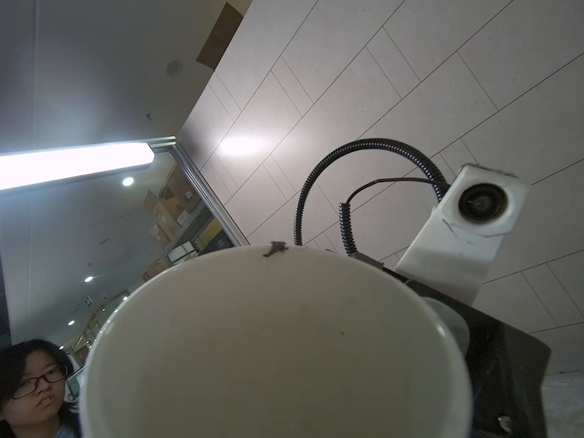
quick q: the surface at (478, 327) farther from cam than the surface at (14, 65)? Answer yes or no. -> no
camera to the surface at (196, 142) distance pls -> Looks like 30.4 inches.
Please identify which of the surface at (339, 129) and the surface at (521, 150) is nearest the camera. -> the surface at (521, 150)
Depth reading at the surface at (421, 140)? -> Its depth is about 20.2 inches.
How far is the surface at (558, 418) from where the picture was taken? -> Close to 15.8 inches.
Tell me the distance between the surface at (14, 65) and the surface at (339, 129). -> Close to 74.9 inches.
